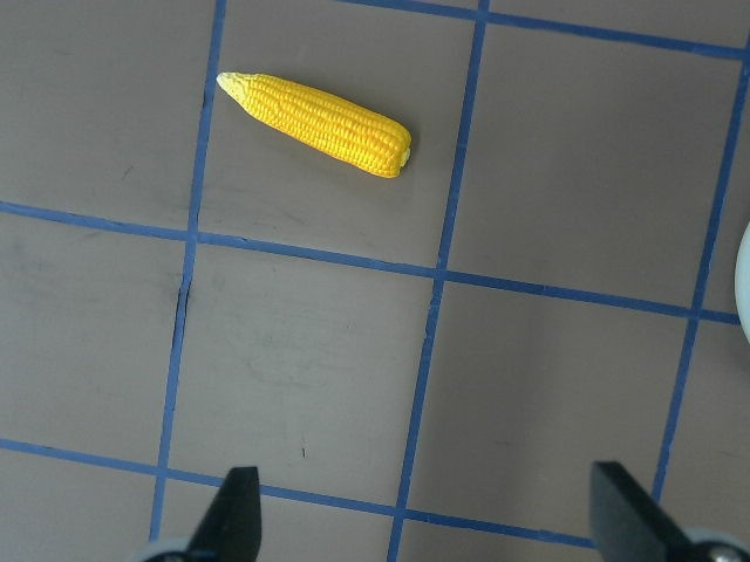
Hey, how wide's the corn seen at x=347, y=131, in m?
0.045
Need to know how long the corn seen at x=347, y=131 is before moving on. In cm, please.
18.4
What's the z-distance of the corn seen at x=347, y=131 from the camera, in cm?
45.6
